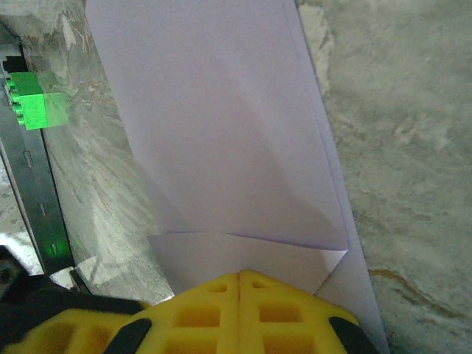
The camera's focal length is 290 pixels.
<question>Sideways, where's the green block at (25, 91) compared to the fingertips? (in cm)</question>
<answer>The side-to-side move that centers the gripper on the green block at (25, 91) is 20.0 centimeters to the left.</answer>
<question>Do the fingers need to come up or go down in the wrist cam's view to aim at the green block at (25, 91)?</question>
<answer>To point straight at the green block at (25, 91), the robot's hand shifts in its camera picture up.</answer>
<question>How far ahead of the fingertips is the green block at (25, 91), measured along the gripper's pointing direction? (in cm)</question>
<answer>Depth-wise, along the approach, the green block at (25, 91) lies in front of the fingers by 21.0 centimeters.</answer>
